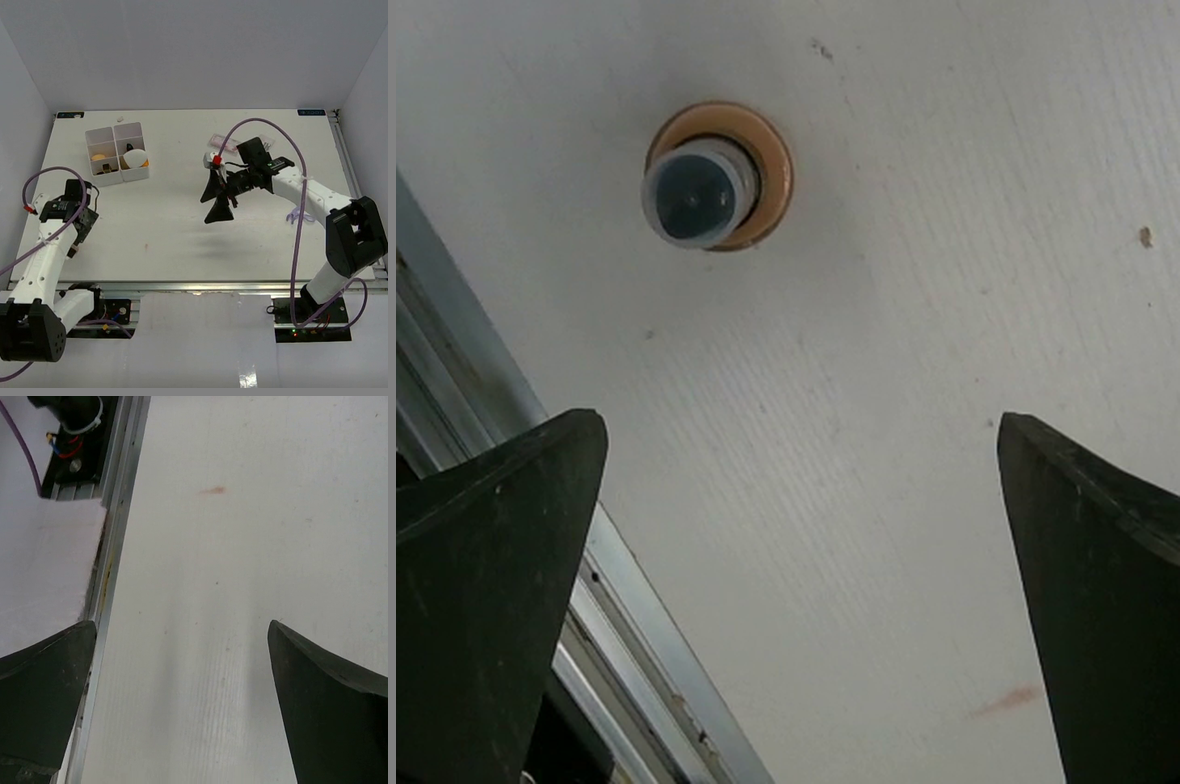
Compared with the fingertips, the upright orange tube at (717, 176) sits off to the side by 15 millimetres left.
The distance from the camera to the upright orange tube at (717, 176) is 135 millimetres.
